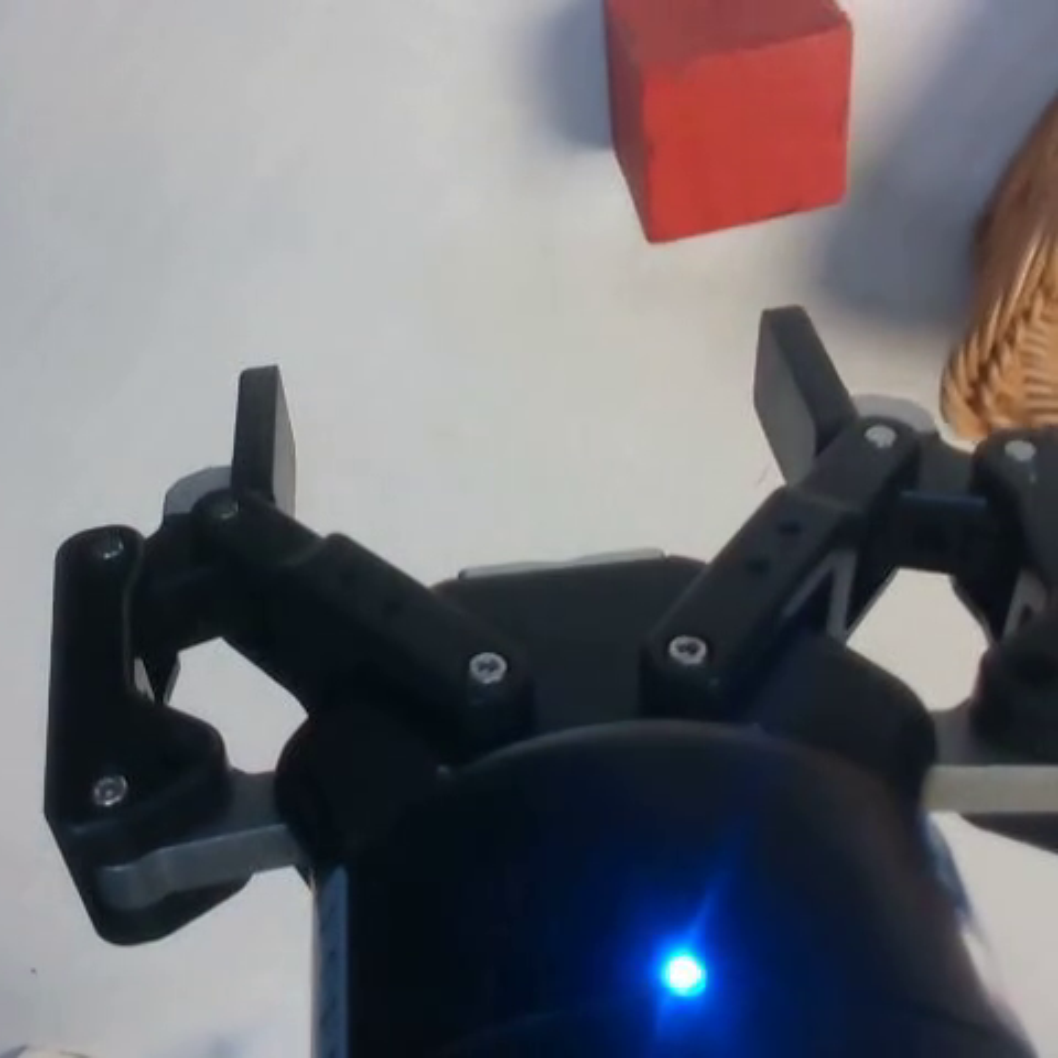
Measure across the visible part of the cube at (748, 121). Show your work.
Physical span ≈ 6.0 cm
Opposite edges: (613, 121), (847, 121)
Span in pixels = 847 - 613 = 234 px
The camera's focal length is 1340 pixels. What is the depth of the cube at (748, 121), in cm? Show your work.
Distance from the camera = focal length · physical span / span in pixels = 1340 · 6.0 / 234 = 34.4 cm
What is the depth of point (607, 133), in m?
0.383
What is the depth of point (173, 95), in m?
0.368
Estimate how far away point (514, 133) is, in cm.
38.1
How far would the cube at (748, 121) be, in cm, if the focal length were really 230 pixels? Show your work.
Distance from the camera = focal length · physical span / span in pixels = 230 · 6.0 / 234 = 5.9 cm
